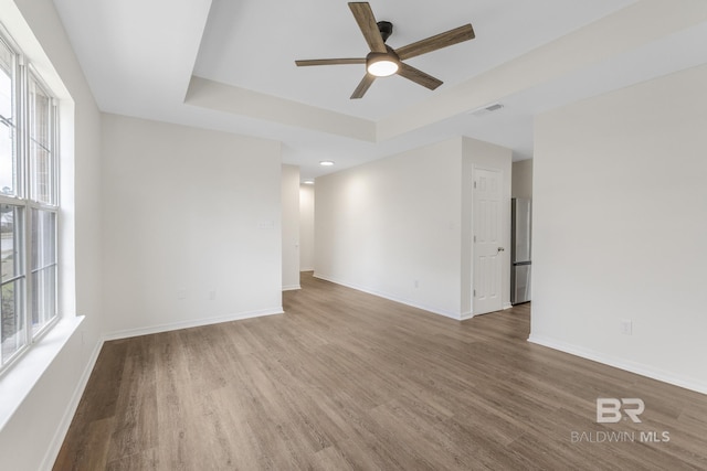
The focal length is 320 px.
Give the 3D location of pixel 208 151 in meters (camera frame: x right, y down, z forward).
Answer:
(-1.83, -1.06, 3.98)

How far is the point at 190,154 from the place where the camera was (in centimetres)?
388

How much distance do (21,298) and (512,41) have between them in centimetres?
371

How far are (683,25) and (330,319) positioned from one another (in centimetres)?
413

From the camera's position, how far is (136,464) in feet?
5.49

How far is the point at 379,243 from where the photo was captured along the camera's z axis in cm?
576

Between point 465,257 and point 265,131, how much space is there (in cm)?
311

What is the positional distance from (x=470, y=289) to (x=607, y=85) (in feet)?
8.88

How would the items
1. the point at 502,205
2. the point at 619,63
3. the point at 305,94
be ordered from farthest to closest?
the point at 502,205 > the point at 305,94 > the point at 619,63

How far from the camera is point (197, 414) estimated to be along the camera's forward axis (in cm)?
213

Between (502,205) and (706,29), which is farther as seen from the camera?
(502,205)

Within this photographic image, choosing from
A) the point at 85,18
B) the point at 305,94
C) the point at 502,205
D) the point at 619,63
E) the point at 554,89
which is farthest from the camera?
the point at 502,205

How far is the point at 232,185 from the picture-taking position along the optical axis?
164 inches

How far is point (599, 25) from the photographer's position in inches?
89.8

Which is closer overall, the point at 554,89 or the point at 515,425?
the point at 515,425

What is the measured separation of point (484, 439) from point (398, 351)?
137cm

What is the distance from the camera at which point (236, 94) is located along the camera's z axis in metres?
3.38

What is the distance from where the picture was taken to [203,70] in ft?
9.80

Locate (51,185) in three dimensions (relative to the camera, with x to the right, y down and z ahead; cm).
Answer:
(-211, -35, 221)

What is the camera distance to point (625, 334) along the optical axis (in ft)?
9.22

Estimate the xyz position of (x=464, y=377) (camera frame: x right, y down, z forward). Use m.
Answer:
(0.93, 1.20, 2.66)

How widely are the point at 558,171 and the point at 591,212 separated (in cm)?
53

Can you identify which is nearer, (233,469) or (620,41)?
(233,469)
